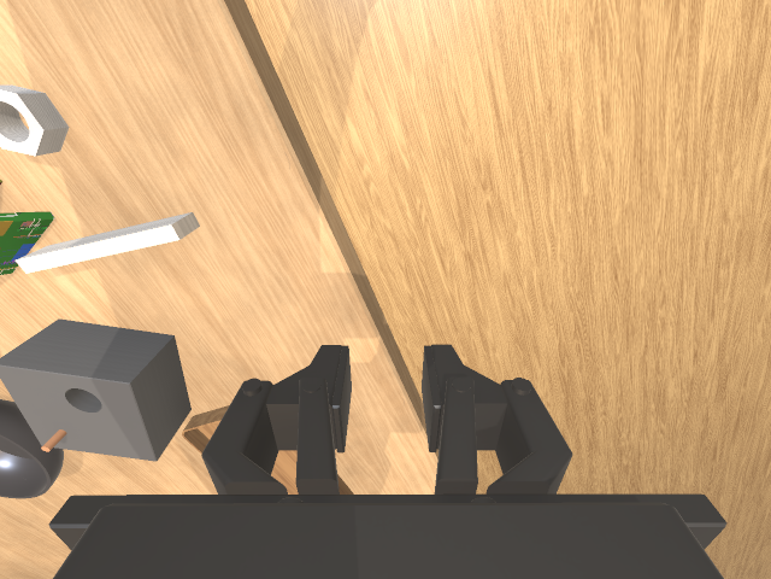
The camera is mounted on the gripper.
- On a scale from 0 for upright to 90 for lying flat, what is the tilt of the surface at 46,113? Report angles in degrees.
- ~0 deg
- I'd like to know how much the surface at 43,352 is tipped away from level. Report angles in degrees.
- ~90 deg
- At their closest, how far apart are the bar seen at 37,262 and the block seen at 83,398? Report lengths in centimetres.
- ~5 cm
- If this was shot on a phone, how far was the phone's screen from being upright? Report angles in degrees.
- ~59 deg
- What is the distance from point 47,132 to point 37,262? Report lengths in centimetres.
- ~7 cm
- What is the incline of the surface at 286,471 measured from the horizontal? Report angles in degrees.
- ~0 deg
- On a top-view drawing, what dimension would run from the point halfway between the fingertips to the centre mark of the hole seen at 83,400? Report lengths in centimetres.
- ~20 cm
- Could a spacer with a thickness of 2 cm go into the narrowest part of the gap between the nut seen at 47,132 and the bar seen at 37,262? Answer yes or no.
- yes
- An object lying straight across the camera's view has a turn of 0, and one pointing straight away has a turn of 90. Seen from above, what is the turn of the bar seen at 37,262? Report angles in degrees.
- ~13 deg
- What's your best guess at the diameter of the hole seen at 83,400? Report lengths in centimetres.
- ~2 cm
